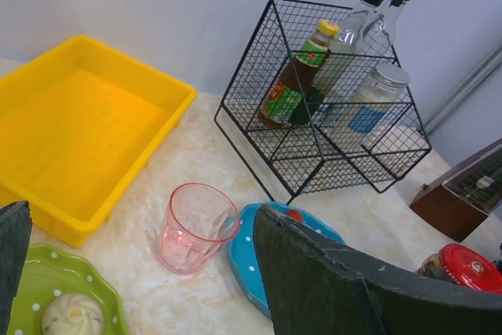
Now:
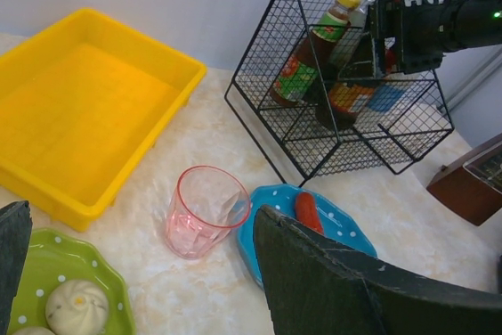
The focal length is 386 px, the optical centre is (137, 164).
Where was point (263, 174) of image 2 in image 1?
[252, 193]
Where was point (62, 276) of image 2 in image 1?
[58, 291]
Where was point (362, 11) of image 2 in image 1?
[341, 39]
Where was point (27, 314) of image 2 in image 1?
[23, 328]
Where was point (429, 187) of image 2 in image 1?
[412, 205]
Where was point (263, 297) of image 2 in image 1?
[253, 311]
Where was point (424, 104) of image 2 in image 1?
[403, 126]
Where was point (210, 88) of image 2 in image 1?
[200, 111]
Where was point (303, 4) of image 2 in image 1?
[286, 32]
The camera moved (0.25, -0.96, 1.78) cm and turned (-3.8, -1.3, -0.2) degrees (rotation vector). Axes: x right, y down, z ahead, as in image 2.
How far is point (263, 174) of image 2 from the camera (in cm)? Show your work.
Same point in image 1: (252, 193)
Lens distortion: small
Corrected for the turn = (252, 193) rotated by (3.8, 1.3, 0.2) degrees = (261, 168)
Disparity in y = 168 - 174 = -6 px, too small to triangulate
Estimated depth: about 59.0 cm
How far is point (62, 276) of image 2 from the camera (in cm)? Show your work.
Same point in image 1: (58, 291)
Lens distortion: small
Corrected for the turn = (58, 291) rotated by (3.8, 1.3, 0.2) degrees = (68, 262)
Disparity in y = 262 - 276 = -14 px
Pixels from centre = 262 - 164 = 98 px
Depth = (focal length * move down - pixels from centre * move ahead) / disparity = (386 * (-0.96) - 98 * 1.78) / (-14) = (-370.56 - 174.44) / (-14) = -545 / (-14) = 38.9 cm
